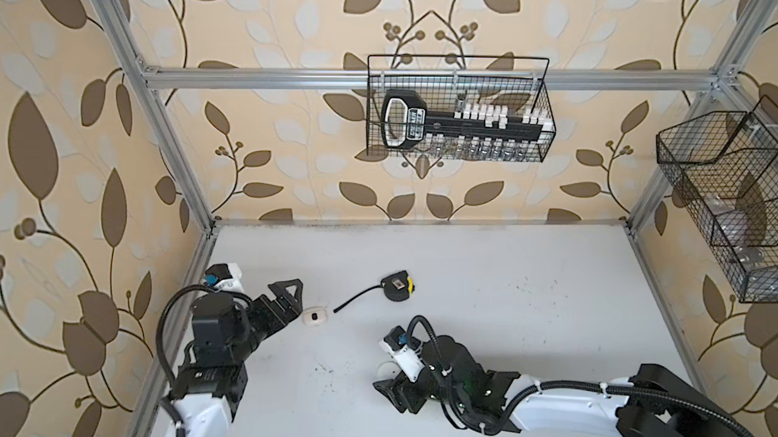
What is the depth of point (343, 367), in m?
0.958
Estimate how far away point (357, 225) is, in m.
1.231
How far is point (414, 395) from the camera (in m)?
0.765
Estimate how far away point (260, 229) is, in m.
1.230
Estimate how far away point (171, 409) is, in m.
0.530
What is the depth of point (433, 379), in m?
0.686
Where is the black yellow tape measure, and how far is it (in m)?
(398, 287), 1.050 m
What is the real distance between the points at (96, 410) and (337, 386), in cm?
44.3
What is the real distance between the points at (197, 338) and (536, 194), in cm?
91.8
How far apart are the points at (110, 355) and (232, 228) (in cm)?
46.5
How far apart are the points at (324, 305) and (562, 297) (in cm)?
56.8
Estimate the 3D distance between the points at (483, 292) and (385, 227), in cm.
33.2
